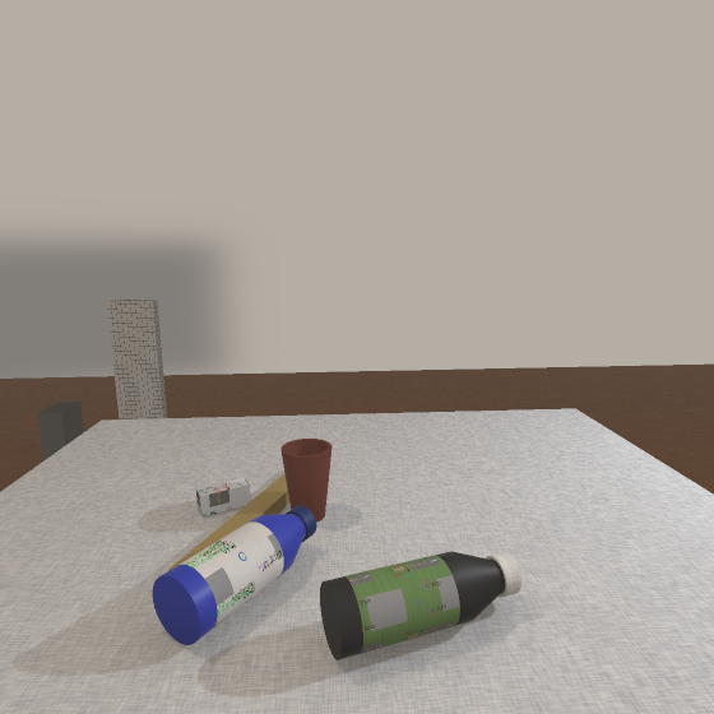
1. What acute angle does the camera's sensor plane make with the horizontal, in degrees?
79
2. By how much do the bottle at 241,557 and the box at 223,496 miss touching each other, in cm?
9.2
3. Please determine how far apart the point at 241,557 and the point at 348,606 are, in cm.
9.7
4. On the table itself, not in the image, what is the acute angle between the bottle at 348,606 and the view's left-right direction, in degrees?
20
